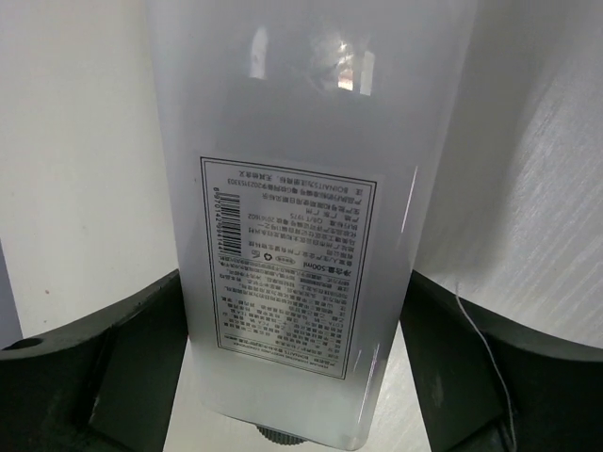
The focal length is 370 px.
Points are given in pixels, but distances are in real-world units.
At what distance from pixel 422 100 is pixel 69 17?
0.134m

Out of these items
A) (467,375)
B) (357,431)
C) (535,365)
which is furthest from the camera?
(357,431)

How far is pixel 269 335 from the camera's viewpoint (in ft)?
0.406

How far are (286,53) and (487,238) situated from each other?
0.311 feet

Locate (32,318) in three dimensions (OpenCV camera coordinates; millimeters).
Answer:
(-185, 61, 248)

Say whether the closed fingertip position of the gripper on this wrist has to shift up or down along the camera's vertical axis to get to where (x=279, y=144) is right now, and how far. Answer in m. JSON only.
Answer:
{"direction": "up", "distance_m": 0.041}

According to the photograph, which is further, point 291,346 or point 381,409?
point 381,409

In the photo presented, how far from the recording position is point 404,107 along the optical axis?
0.282ft

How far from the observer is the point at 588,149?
0.359ft

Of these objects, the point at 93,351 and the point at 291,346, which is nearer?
the point at 93,351

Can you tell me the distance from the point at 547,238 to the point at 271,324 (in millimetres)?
99

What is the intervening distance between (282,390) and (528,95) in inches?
4.96

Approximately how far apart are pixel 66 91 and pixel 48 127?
23 mm

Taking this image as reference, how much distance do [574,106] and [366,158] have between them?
6.6 centimetres

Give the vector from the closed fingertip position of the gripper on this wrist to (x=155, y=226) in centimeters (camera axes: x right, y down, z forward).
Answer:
(-6.7, -2.1, 2.4)

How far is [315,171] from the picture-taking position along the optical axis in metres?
0.096

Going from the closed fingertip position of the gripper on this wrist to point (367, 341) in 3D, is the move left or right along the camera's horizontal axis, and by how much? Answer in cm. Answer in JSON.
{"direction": "right", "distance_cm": 2.3}

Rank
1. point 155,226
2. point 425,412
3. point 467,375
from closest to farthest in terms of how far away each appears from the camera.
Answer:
point 467,375
point 425,412
point 155,226

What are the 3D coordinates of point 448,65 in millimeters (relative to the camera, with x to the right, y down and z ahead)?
(33, -37, 82)

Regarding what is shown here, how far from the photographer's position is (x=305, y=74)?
0.285 feet

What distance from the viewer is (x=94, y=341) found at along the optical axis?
0.076 metres

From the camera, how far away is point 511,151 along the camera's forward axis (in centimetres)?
11.5

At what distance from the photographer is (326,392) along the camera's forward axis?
5.11 inches

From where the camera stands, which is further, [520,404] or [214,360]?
[214,360]

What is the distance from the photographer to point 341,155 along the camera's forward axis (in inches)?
3.67

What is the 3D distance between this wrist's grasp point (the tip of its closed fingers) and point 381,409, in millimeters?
97

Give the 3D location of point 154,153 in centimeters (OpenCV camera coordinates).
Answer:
(-6.2, -3.2, 15.3)
